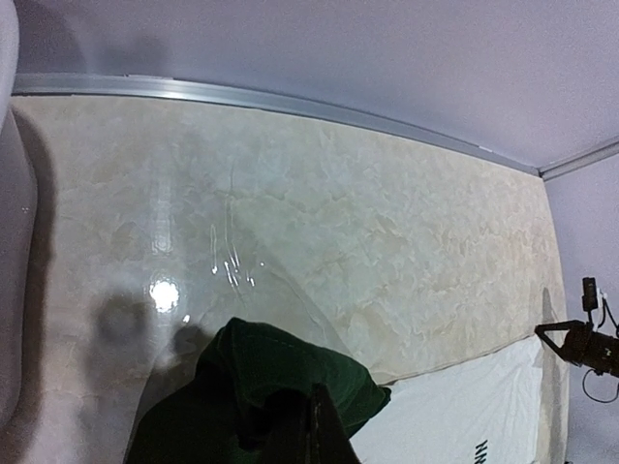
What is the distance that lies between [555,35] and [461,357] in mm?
381

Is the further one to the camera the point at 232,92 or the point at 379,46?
the point at 232,92

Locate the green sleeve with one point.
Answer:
(280, 378)

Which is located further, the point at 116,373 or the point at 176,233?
the point at 176,233

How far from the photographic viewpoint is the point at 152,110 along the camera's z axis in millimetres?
247

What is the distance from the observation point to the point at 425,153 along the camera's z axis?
400mm

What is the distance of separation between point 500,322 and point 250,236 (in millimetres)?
374

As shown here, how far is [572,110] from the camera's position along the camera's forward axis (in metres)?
0.374

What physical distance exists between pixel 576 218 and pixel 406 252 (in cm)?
55.8

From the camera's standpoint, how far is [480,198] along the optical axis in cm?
44.3

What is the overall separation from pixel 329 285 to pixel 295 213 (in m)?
0.071

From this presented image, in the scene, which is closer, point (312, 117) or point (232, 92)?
point (232, 92)

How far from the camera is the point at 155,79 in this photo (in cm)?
25.9

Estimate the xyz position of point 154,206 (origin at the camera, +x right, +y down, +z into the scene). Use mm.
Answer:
(-119, -19, 234)

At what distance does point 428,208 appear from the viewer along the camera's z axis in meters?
0.378

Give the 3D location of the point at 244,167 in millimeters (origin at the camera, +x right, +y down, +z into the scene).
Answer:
(-56, -56, 277)

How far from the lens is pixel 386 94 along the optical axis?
0.346 metres

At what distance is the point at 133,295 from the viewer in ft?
0.698
